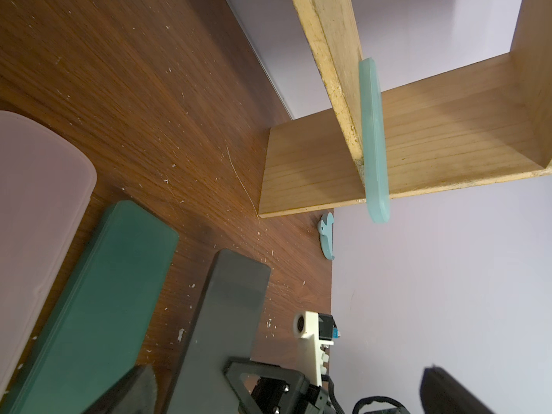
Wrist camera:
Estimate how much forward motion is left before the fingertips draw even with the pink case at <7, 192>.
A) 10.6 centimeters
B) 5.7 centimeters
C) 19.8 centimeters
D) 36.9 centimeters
A)
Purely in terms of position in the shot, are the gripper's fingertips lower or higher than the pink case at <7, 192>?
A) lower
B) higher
A)
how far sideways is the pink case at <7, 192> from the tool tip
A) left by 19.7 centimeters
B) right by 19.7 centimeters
A)
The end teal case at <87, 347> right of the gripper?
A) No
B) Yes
A)
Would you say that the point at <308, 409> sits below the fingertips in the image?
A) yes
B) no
A)
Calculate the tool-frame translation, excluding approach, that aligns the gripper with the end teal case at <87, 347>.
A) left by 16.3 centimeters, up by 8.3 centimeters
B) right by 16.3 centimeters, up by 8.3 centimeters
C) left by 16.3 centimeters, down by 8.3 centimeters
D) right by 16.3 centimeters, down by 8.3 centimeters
C)
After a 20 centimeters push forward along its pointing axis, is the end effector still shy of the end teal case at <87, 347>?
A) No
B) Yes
A)
